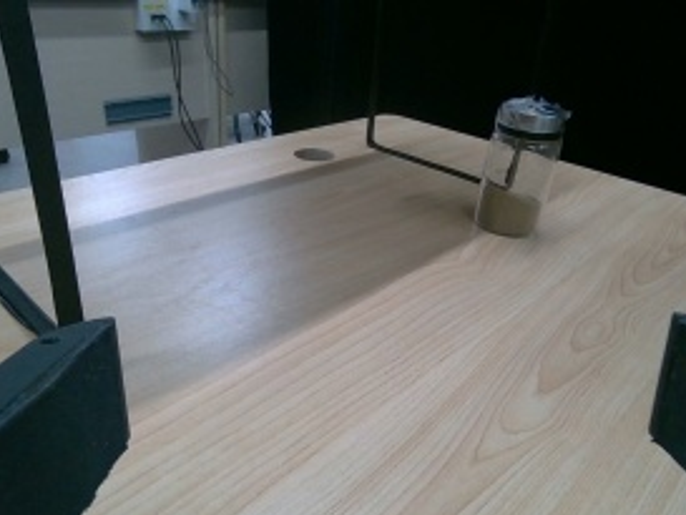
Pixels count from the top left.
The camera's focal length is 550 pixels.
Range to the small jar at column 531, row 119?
45.7 centimetres

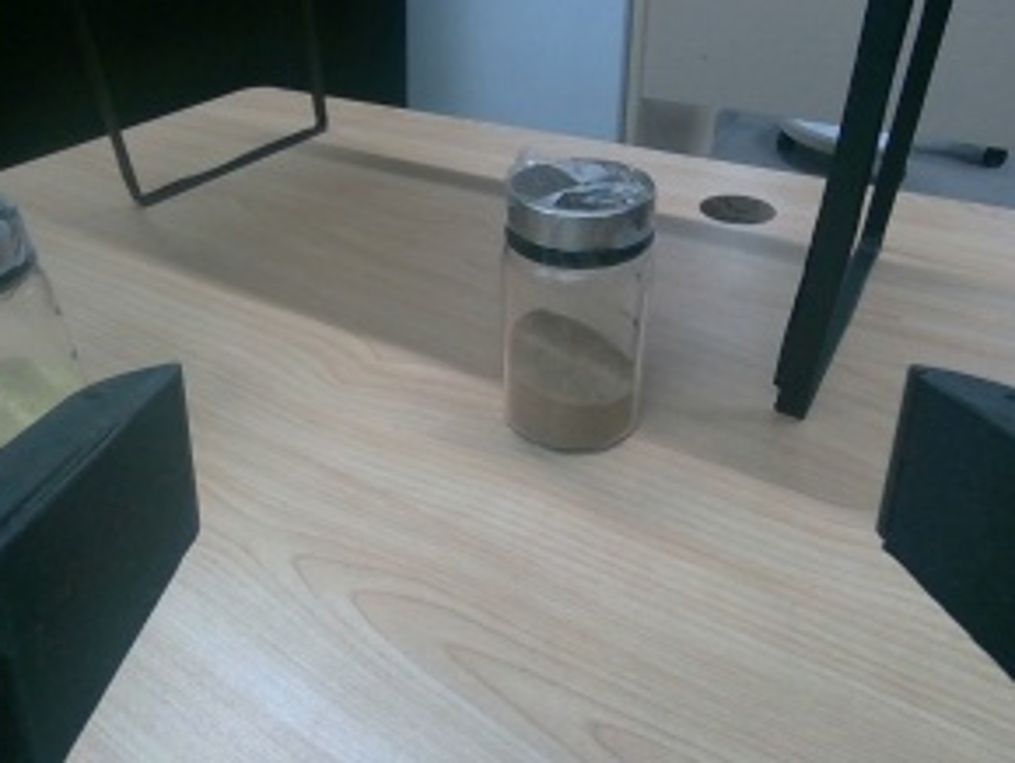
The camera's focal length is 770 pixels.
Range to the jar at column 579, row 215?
28.8 centimetres

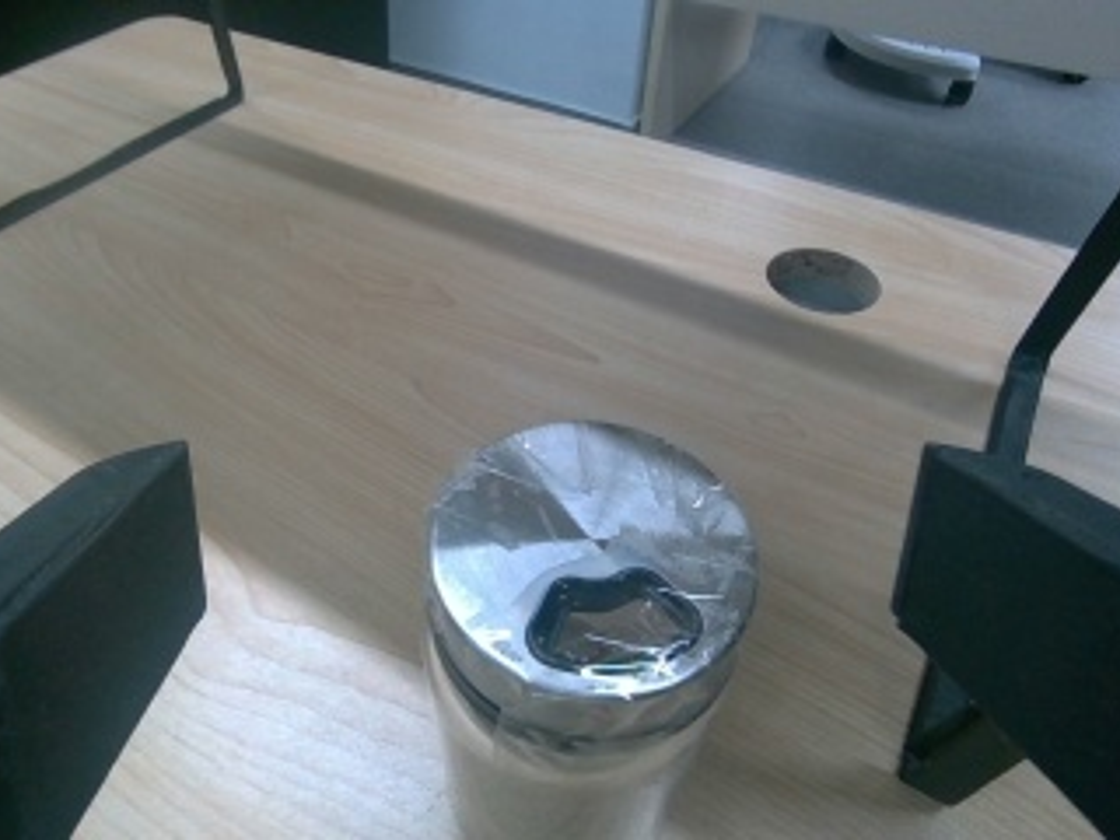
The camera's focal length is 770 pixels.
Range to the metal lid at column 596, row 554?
16.0 centimetres

